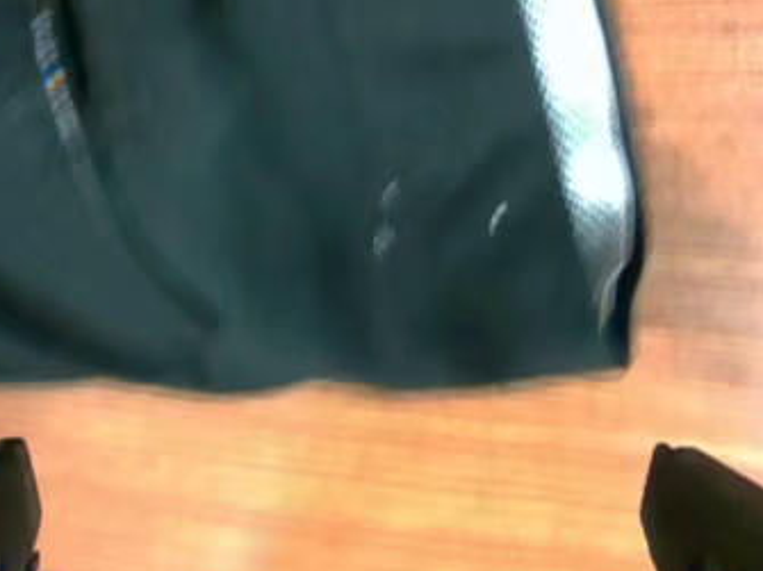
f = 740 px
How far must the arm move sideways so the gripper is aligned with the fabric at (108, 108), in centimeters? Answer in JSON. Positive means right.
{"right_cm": -6.2}
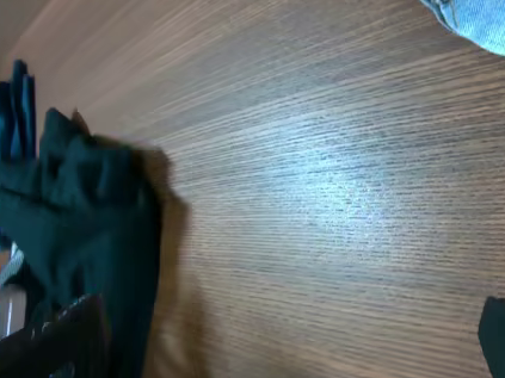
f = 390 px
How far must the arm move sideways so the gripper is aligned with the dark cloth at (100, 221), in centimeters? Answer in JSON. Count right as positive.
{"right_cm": -15.8}
